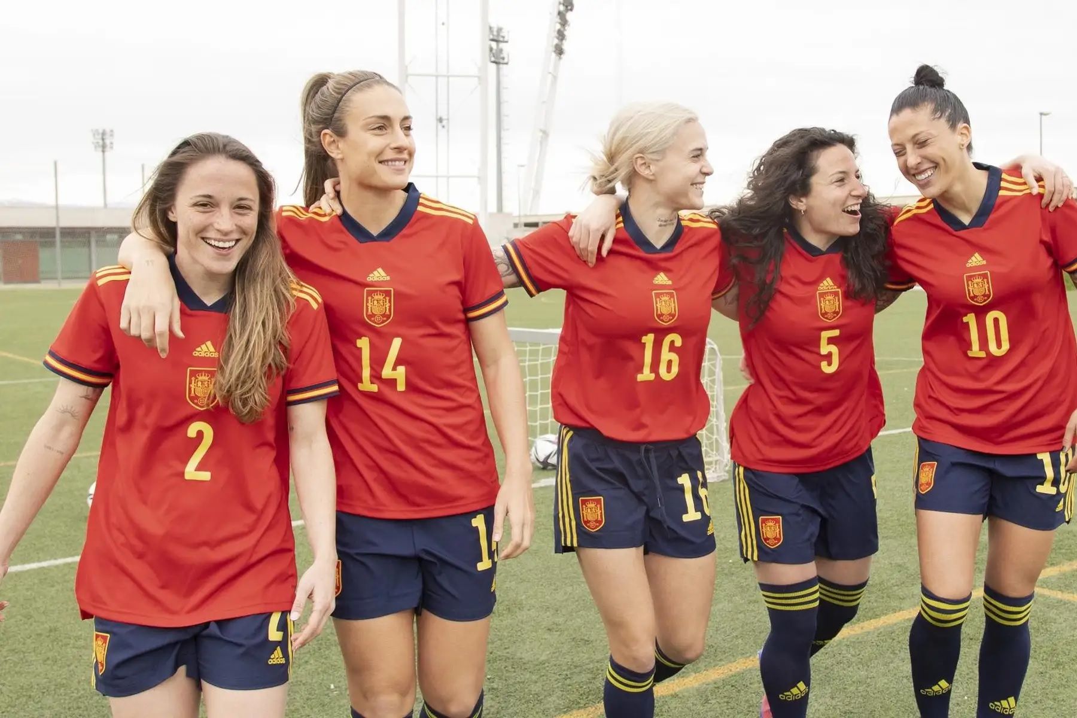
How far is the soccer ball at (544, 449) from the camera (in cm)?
889.1
